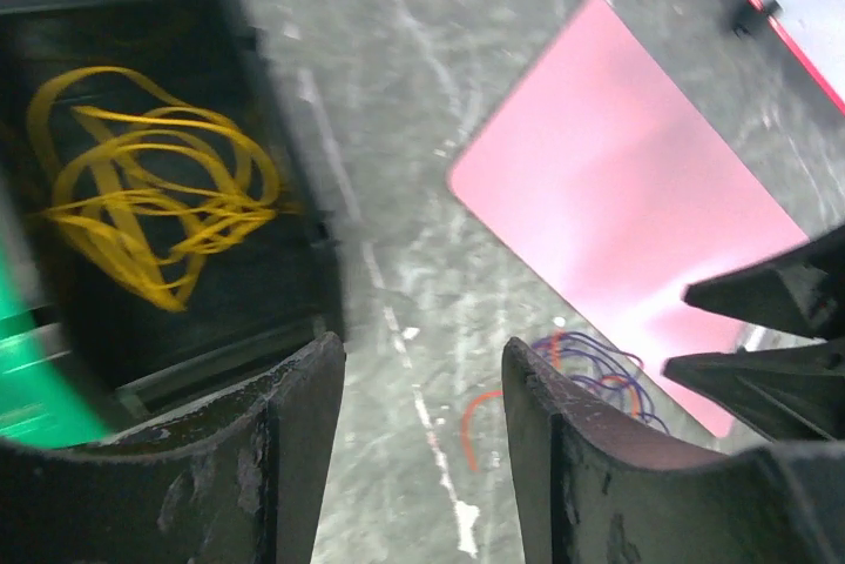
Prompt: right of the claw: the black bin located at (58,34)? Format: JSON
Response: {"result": false}

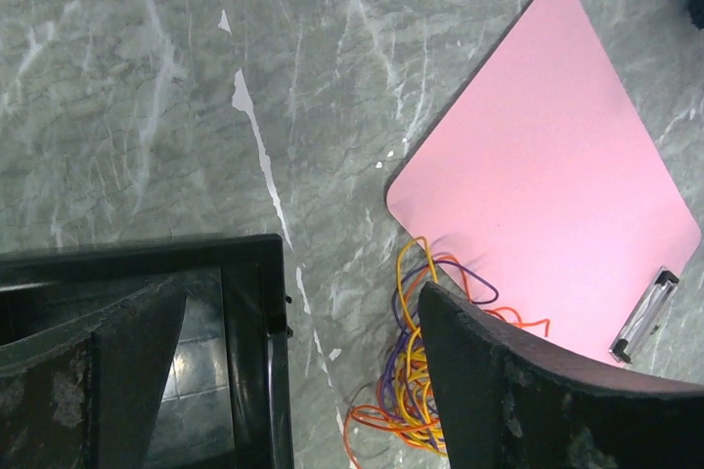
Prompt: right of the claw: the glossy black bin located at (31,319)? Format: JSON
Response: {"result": false}

